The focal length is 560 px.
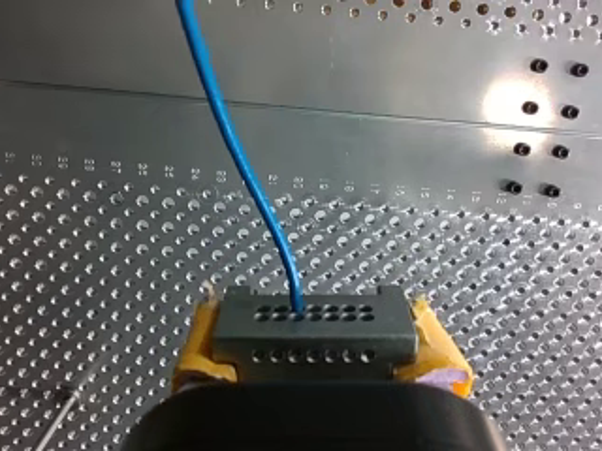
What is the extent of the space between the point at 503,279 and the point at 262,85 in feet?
0.811

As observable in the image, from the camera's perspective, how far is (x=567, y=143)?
1.417 feet

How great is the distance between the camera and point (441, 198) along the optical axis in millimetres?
444

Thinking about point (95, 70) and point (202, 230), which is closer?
point (95, 70)

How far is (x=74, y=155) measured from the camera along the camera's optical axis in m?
0.434

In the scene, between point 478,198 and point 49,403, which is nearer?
point 478,198

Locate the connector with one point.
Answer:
(315, 326)

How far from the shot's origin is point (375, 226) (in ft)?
1.476

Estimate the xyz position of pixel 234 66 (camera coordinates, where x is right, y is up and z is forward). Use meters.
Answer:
(-0.048, 0.115, 0.416)

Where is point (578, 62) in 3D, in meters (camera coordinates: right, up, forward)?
(0.202, 0.118, 0.415)

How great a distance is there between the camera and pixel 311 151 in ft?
1.422

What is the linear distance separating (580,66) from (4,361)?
513 mm

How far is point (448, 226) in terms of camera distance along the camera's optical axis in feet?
1.483

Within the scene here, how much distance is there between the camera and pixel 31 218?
0.448m

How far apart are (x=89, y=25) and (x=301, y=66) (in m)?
0.153

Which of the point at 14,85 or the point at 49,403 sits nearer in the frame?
the point at 14,85

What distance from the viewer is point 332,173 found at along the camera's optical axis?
17.25 inches

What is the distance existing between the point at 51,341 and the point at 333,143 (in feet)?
0.943
